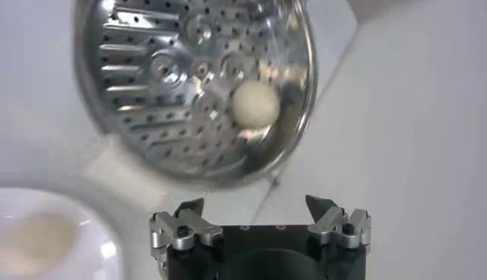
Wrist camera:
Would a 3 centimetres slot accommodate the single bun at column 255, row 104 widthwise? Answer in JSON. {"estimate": false}
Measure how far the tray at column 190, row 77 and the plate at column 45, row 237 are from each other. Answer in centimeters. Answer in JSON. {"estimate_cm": 32.0}
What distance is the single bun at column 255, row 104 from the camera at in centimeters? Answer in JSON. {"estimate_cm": 35.0}
